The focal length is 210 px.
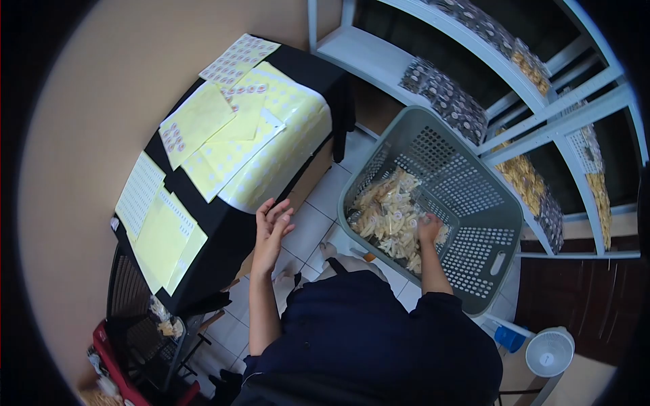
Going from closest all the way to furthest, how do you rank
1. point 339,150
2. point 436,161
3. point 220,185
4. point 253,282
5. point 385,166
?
1. point 253,282
2. point 220,185
3. point 436,161
4. point 385,166
5. point 339,150

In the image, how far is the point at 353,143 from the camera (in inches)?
47.61

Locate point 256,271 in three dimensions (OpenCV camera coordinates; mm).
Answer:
(-128, 93, 308)

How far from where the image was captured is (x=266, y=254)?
31.2 cm

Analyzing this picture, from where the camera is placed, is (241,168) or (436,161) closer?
(241,168)

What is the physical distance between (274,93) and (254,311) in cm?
47.4

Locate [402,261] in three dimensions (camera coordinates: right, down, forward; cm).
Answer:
(25.5, 18.6, 76.5)

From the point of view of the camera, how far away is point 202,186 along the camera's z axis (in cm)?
39.8

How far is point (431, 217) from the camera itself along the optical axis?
22.93 inches

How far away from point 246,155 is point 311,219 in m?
0.836

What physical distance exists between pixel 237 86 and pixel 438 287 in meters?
0.675

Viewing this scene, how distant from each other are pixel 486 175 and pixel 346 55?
0.751 meters

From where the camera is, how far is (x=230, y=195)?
1.333ft

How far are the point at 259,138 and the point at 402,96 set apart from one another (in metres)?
0.644

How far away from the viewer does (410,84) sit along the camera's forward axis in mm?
727

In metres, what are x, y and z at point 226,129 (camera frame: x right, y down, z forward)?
(-0.259, -0.197, 0.412)

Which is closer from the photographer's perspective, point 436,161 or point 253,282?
point 253,282

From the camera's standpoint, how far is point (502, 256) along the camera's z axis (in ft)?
1.721

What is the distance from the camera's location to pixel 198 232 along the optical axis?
0.391m

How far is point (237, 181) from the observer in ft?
1.347

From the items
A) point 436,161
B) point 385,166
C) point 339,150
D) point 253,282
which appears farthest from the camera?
point 339,150

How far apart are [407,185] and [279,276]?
0.816 metres
